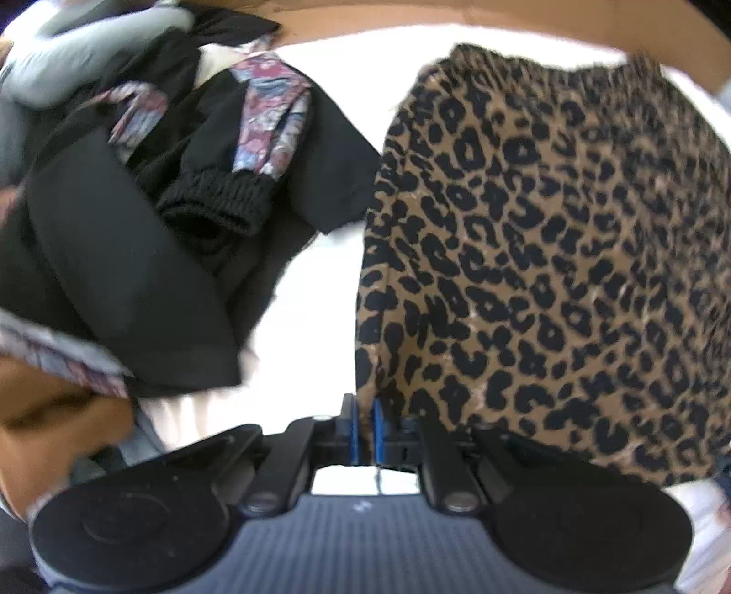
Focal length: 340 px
### Can you estimate how far the leopard-print garment at column 548, row 238 is from the spot at pixel column 542, row 325 in inches? Digits only.
2.3

### Which sits in front relative to the camera, the leopard-print garment at column 548, row 238 or the spot at pixel column 514, row 518?
spot at pixel column 514, row 518

### Which of the spot at pixel column 542, row 325 and the spot at pixel column 421, row 515 is at the front, depth-wise?
spot at pixel column 421, row 515

### Camera distance of the spot at pixel column 282, row 479 in inches? Digits only.
2.6

### I want the one farther from the camera, the spot at pixel column 338, row 450 or the spot at pixel column 461, row 171.
spot at pixel column 461, row 171

